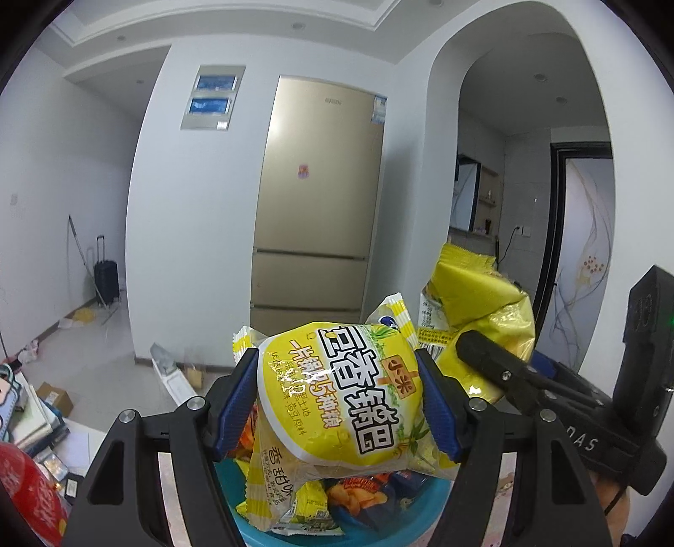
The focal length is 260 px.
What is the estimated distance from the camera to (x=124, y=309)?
221.1 centimetres

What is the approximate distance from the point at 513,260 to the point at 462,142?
3.549 feet

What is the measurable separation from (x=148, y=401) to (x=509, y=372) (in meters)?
1.79

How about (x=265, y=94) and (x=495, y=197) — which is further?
(x=495, y=197)

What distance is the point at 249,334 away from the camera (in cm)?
11.0

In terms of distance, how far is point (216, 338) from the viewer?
161.7 cm

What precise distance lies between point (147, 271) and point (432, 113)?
201.1 cm

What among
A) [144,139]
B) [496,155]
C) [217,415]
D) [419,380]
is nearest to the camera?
[217,415]

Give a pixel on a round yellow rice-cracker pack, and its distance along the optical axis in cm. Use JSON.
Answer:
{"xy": [337, 400], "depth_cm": 8.1}

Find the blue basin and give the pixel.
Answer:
(380,536)

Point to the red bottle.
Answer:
[30,497]

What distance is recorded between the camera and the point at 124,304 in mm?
2364

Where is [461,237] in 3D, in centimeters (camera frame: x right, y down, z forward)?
(99.6, -36.3, 187.3)

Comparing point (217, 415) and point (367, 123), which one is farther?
point (367, 123)

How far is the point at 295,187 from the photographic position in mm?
1029

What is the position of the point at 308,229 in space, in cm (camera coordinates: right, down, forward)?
(-12.3, -23.1, 108.9)

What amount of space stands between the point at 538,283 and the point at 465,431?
7.166ft

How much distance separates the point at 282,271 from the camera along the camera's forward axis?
1108 mm

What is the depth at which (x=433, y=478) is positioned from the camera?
245 millimetres

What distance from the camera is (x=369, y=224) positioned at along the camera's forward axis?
1.15 m
